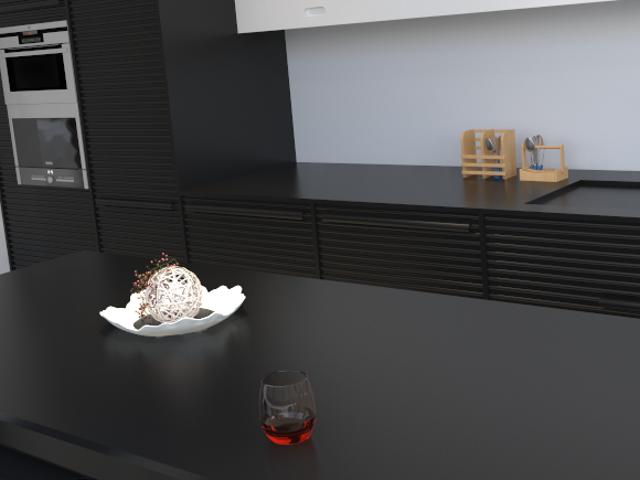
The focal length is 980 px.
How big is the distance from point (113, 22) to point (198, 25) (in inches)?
15.3

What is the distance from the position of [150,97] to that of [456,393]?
2.88 m

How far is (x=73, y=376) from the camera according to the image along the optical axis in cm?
205

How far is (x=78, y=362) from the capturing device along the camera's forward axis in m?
2.14

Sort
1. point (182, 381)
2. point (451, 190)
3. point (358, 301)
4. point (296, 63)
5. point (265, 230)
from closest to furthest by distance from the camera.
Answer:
1. point (182, 381)
2. point (358, 301)
3. point (451, 190)
4. point (265, 230)
5. point (296, 63)

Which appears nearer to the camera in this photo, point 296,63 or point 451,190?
point 451,190

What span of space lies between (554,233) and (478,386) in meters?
1.55

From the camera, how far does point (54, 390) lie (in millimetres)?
1977

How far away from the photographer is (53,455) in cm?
240

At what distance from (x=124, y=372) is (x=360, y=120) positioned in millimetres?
2794

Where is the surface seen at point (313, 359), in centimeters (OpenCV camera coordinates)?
(-1, 25, 203)

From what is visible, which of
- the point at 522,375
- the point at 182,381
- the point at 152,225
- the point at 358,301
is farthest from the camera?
the point at 152,225

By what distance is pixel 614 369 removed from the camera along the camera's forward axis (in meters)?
1.84

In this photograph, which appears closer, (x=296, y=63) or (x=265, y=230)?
(x=265, y=230)

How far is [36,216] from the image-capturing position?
5073mm

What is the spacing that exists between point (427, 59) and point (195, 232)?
129 cm

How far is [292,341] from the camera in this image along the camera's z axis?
7.06ft

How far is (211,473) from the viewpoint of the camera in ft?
5.08

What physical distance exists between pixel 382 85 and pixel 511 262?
1435 mm

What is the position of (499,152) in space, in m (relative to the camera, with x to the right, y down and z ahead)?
(0.72, -0.35, 3.94)

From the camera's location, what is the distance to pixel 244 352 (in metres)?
2.11

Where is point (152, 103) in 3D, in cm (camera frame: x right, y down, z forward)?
(-74, -61, 432)

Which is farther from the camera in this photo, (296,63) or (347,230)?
(296,63)
